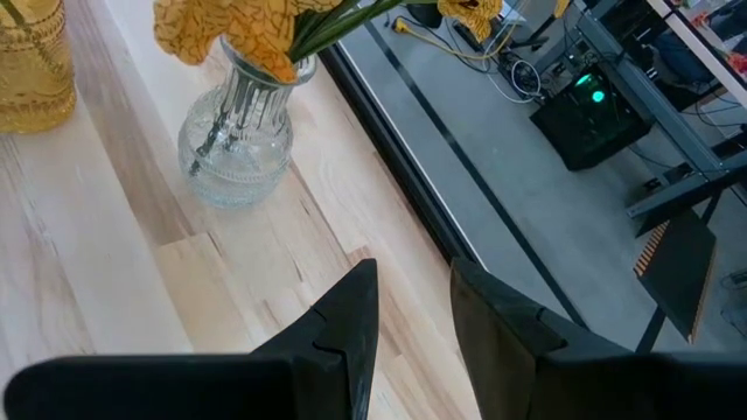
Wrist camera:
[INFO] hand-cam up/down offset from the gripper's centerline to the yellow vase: 1.9 inches up
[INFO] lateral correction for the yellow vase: 7.7 inches left
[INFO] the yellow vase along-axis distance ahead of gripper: 4.6 inches
